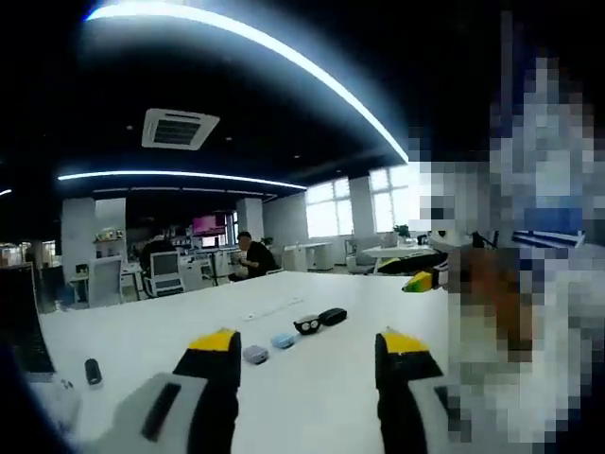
Estimate the camera's range to the point at <306, 188>. Measure in feet. No need to be exact. Say it as you would aloud. twenty-one feet
Farther one, the shut black case at <332, 316> or the point at <292, 83>? the point at <292, 83>
Okay, how far behind the open black case at <307, 324> does the point at <390, 91> sit, in feet? No need to be exact. Say it as you would aloud. five feet
